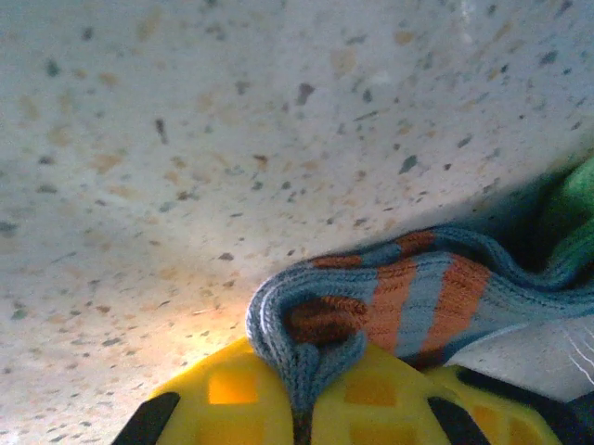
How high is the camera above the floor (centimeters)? The camera is at 4.7 centimeters.
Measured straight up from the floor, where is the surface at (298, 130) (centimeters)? It's 0.0 centimeters up.
